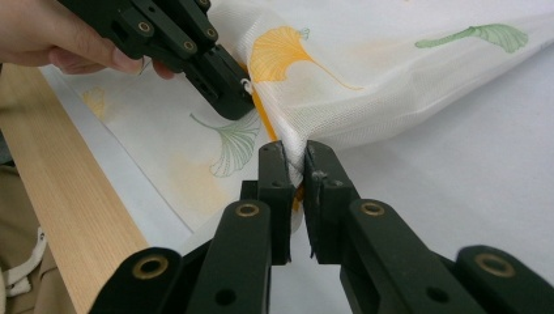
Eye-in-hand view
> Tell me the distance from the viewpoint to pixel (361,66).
19.3 centimeters.
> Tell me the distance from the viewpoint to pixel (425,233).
14.7 centimeters.
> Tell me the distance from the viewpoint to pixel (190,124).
21.1 centimeters.
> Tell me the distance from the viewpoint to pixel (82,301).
19.6 centimeters.
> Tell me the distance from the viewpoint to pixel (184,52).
14.0 centimeters.
